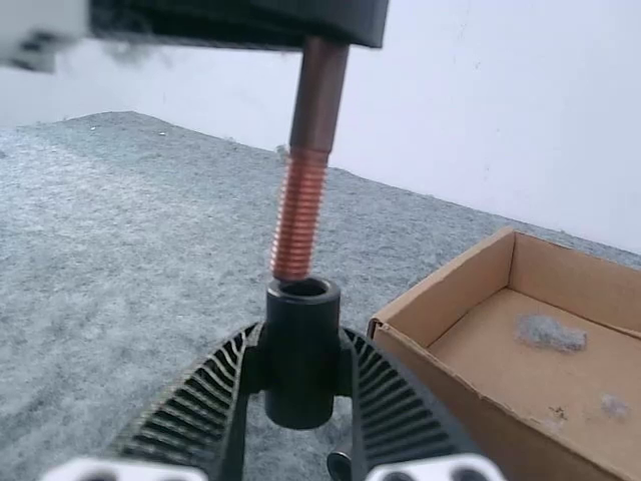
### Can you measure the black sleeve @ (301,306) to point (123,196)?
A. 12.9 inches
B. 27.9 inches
A

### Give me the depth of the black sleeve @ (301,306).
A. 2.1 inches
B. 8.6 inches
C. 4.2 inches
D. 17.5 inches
C

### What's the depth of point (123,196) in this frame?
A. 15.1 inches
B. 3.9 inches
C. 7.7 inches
A

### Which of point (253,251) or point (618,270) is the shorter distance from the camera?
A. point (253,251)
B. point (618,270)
B

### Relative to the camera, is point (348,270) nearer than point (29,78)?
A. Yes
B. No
A

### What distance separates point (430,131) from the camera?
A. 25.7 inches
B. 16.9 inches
B

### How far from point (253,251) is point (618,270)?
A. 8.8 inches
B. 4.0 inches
A

